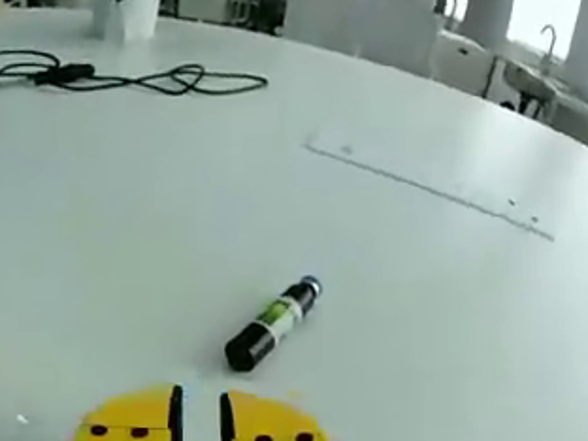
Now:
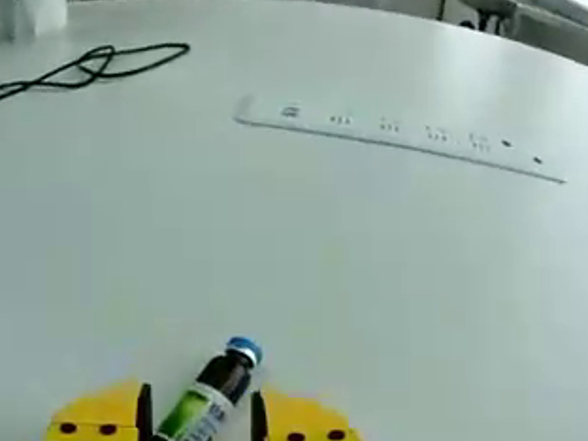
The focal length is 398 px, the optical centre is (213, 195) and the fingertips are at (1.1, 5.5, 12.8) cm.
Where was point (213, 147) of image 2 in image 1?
[280, 169]
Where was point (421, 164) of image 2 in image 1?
[447, 210]
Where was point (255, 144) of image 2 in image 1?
[316, 171]
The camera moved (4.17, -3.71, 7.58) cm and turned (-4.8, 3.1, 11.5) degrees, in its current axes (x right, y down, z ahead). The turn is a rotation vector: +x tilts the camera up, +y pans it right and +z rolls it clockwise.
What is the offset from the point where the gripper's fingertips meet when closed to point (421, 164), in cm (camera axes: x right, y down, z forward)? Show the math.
Same point in image 1: (447, 210)
Lens distortion: too large to triangulate
Depth ≈ 26.5 cm
Right of the camera ≈ 15.3 cm
Down from the camera ≈ -2.3 cm
From the fingertips = (right, down, depth) - fingertips = (15.3, -2.3, 26.5) - (1.1, 5.5, 12.8) = (14.2, -7.8, 13.7) cm
Between the fingers? no
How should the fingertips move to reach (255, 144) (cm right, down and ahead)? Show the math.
Same point in image 1: (316, 171)
Lens distortion: too large to triangulate
Depth ≈ 29.2 cm
Right of the camera = (x - centre x) * depth / focal length = (255 - 213) * 29.2 / 398 = 3.1 cm
Down from the camera = (y - centre y) * depth / focal length = (144 - 195) * 29.2 / 398 = -3.7 cm
From the fingertips = (right, down, depth) - fingertips = (3.1, -3.7, 29.2) - (1.1, 5.5, 12.8) = (2.0, -9.2, 16.4) cm
Between the fingers? no
